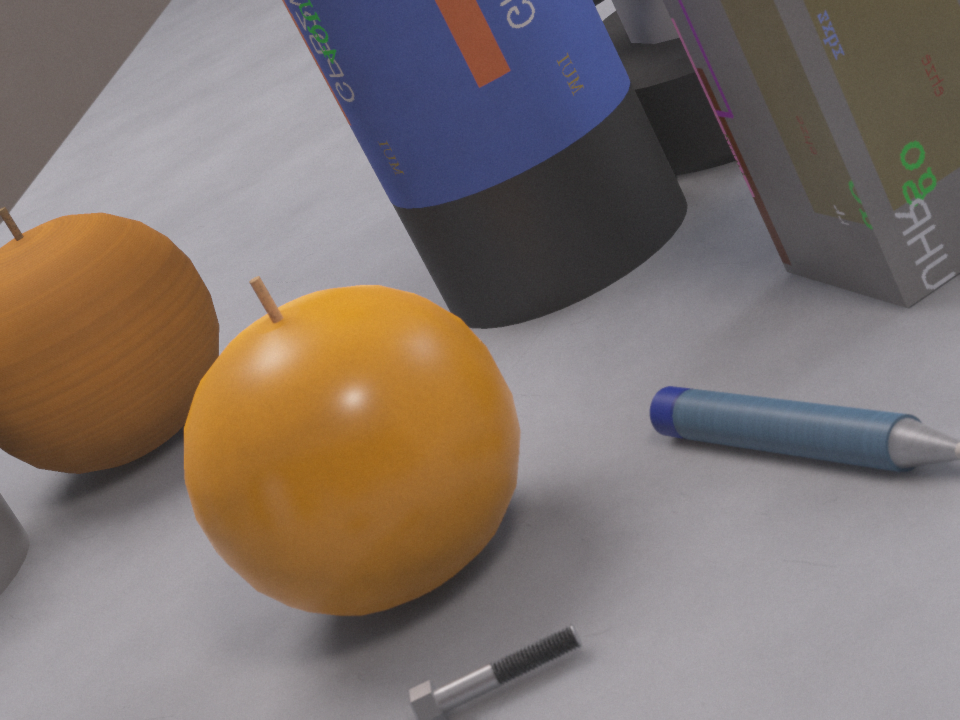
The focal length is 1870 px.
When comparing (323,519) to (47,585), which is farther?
(47,585)

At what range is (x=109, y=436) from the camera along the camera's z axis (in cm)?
53.6

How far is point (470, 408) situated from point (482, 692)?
2.32 inches

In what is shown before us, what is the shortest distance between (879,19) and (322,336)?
0.136 m

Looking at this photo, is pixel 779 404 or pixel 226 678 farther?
pixel 226 678

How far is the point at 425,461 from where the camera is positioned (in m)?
0.370

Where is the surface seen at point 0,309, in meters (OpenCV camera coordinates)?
(-0.136, -0.014, 0.528)

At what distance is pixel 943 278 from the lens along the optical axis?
1.363ft

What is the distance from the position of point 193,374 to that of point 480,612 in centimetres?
18.7

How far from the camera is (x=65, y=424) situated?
0.531 meters

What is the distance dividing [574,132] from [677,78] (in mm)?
55

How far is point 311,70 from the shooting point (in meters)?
0.959

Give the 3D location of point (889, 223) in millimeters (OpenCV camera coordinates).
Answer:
(89, -30, 407)

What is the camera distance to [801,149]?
1.360 ft

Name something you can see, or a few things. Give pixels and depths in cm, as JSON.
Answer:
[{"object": "bolt", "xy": [489, 676], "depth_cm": 35.2}]

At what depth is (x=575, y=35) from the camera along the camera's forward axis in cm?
49.7

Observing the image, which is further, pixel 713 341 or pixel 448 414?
pixel 713 341

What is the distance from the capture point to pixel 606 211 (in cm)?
50.5
